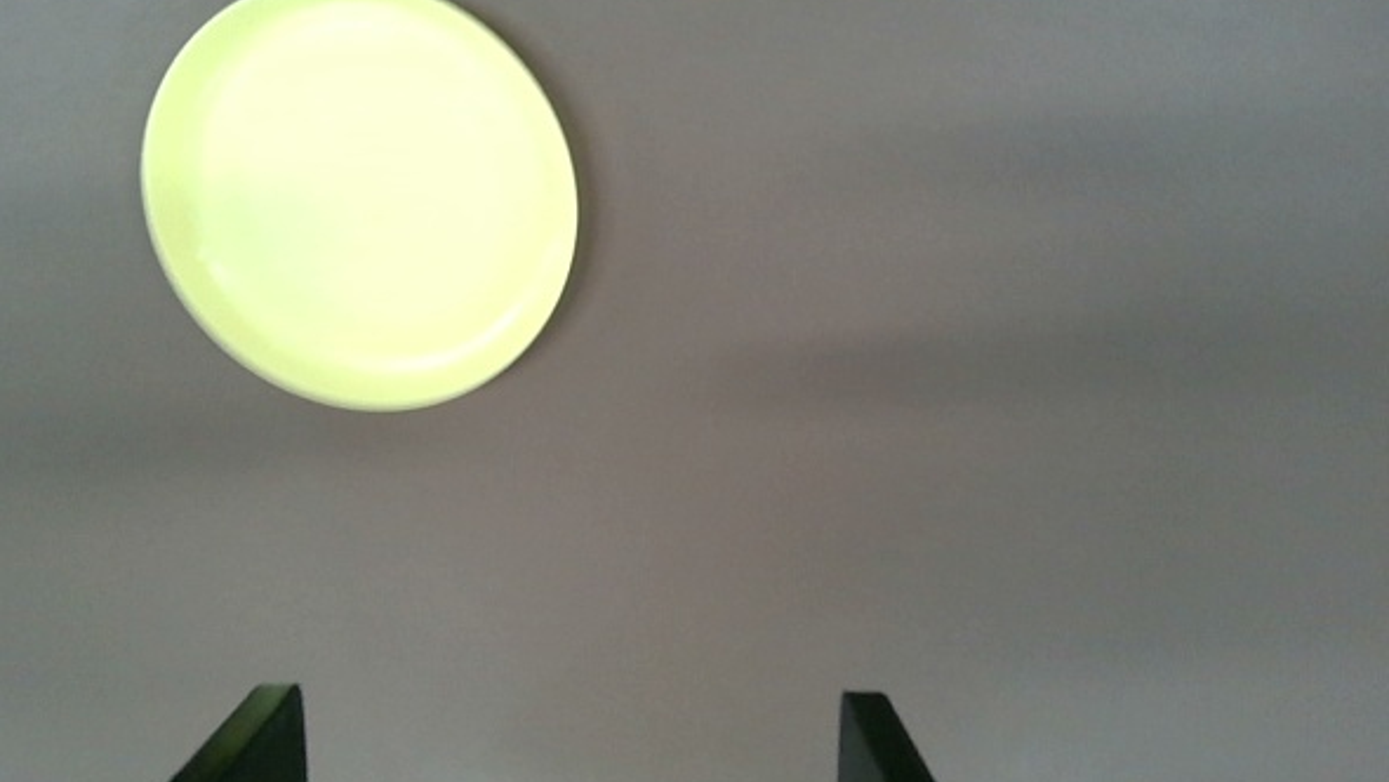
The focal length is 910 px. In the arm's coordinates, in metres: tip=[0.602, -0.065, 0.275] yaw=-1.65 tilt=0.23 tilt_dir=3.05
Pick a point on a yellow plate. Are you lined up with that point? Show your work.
Yellow plate: pixel (361, 191)
Going straight down, the gripper lands at: (613, 307)
Offset right in the picture ≈ -0.110 m
Offset up in the picture ≈ 0.055 m
Picture right, in the arm's axes = (cos(yaw), sin(yaw)) = (cos(-1.65), sin(-1.65)) = (-0.079, -0.997)
Picture up, in the arm's axes = (-sin(yaw), cos(yaw)) = (0.997, -0.079)
Move = offset right × picture right + offset up × picture up = -0.110 × (-0.079, -0.997) + 0.055 × (0.997, -0.079) = (0.064, 0.105) m
New position = tip + move = (0.602, -0.065) + (0.064, 0.105) = (0.666, 0.040) m
Length of the move = √(0.064² + 0.105²) = 0.123 m
Lined up (within 0.02 m)? 0.123 ≥ 0.02, so no
